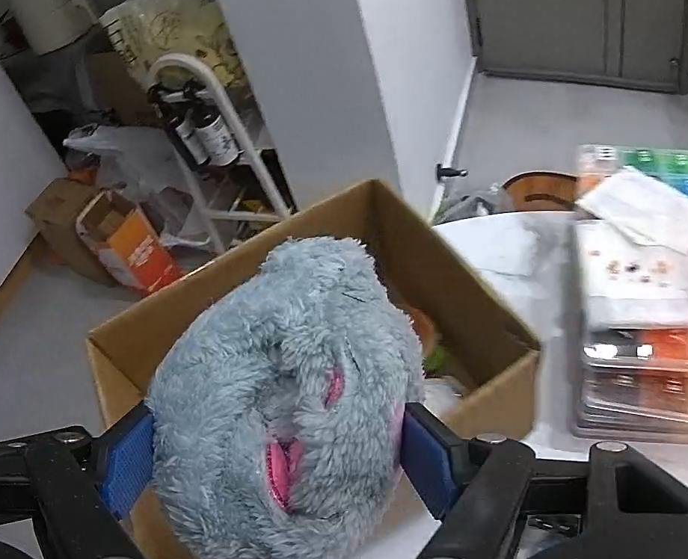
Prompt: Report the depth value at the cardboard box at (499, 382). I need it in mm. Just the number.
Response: 233

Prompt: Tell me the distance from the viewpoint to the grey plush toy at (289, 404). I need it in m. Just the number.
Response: 0.120

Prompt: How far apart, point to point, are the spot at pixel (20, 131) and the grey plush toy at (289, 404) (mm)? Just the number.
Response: 1747

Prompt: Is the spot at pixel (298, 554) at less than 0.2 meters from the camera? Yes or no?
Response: Yes.

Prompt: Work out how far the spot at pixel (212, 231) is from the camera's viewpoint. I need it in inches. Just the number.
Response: 52.4

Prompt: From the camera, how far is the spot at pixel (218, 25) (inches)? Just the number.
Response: 35.7

